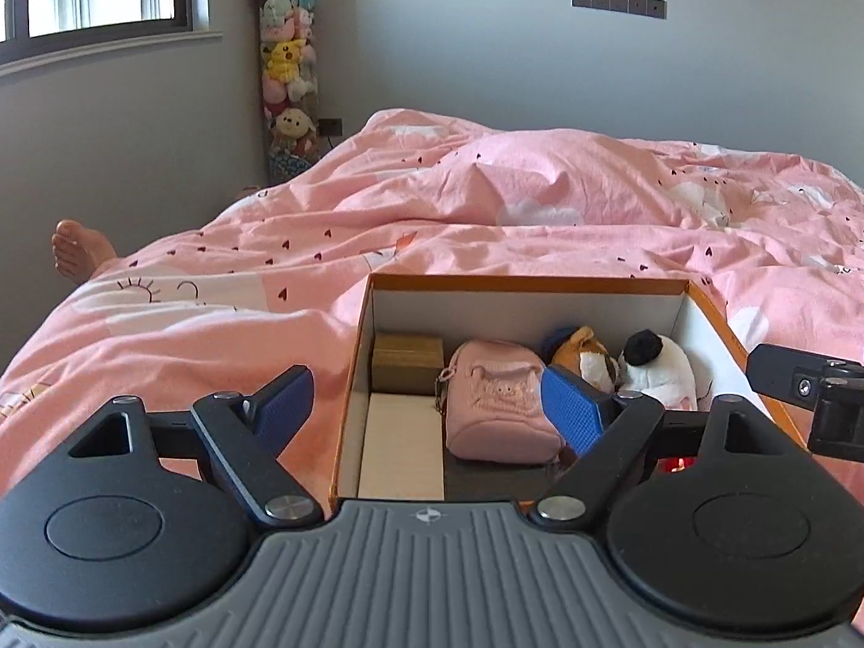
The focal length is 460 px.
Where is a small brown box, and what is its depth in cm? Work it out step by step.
Location: (408, 361)
Opposite edges: (403, 395), (411, 333)
Apparent size = sqrt((411 - 403)^2 + (395 - 333)^2) = 63 px
Physical size ≈ 5.3 cm
Distance from the camera = focal length * physical size / apparent size = 460 * 5.3 / 63 = 38.7 cm
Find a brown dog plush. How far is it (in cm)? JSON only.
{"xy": [581, 354], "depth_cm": 35.6}
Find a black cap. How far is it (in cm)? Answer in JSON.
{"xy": [641, 348], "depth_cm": 33.9}
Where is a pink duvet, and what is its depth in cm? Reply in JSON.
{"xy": [549, 195], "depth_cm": 70.8}
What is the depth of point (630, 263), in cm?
53.0
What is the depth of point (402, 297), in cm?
38.9
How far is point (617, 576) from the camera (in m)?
0.046
